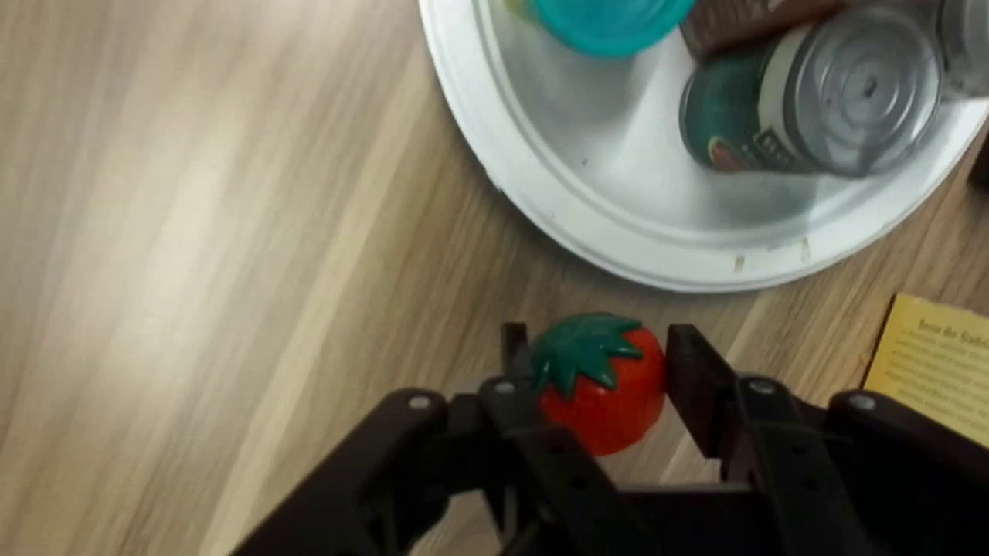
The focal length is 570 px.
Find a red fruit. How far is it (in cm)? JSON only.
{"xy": [629, 405], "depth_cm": 15.7}
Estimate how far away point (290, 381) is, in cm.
20.8
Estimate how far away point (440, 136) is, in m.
0.20
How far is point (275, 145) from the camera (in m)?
0.19
